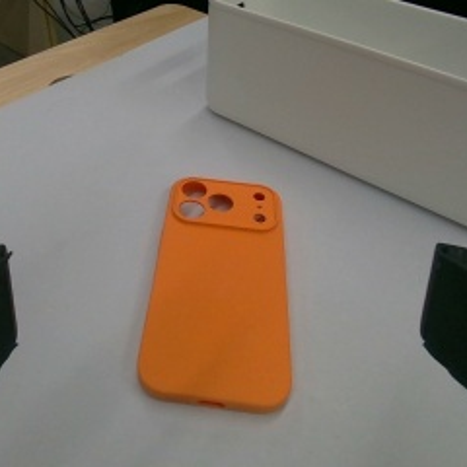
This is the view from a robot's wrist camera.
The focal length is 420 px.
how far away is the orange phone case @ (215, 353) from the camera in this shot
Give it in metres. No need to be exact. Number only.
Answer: 0.21
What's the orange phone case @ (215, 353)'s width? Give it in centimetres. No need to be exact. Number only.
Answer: 7
